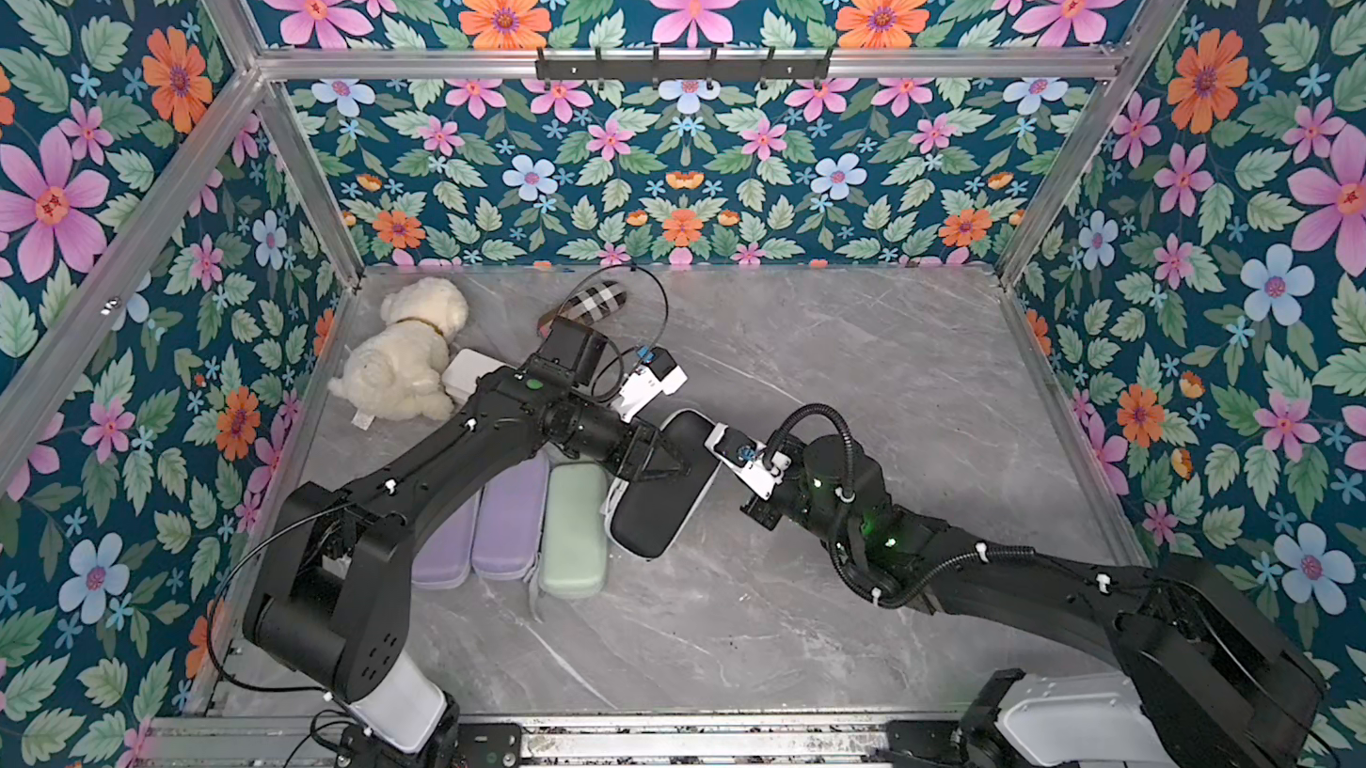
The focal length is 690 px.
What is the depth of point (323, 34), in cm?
93.0
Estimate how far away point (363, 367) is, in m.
0.96
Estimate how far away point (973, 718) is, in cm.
66.6
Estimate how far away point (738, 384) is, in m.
1.07
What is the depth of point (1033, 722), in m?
0.60
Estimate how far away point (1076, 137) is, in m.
1.04
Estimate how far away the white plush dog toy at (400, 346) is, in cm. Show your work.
Edge pixels: (389, 416), (410, 277)
Real span ≈ 22.2 cm
Apparent span = √((410 - 389)² + (416 - 277)²) = 141 px
Distance = focal length · real span / apparent span = 690 · 22.2 / 141 = 108.6 cm
